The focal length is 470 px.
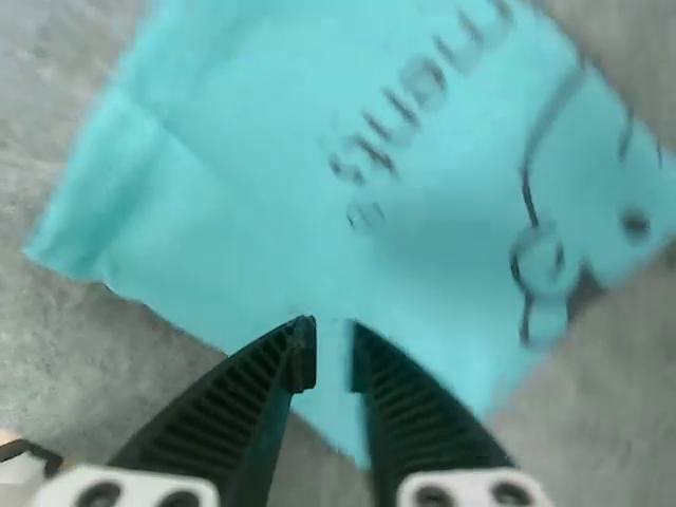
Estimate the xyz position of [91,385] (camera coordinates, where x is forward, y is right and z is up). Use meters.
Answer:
(0.193, -0.104, -0.053)

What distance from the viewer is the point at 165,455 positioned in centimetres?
8.0

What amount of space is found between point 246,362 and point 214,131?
3.33 inches

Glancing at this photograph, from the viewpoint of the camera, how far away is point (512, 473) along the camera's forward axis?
0.07 m

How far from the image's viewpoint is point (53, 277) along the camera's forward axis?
17.8 centimetres

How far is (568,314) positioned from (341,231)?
9.0 cm

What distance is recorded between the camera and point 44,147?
0.16 meters

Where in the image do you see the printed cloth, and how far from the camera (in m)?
(423, 160), 0.159 m

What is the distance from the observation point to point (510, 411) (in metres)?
0.19

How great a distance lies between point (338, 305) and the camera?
170 millimetres

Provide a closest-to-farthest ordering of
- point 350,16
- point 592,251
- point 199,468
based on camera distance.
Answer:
point 199,468 < point 350,16 < point 592,251

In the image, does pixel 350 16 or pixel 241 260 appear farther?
pixel 241 260

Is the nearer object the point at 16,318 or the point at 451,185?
the point at 451,185

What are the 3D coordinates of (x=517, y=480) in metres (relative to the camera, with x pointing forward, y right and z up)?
(0.074, 0.026, -0.035)

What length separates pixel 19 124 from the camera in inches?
6.29

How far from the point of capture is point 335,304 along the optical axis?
17.0 centimetres

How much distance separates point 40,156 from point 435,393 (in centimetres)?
15.2

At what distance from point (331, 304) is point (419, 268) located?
0.03m
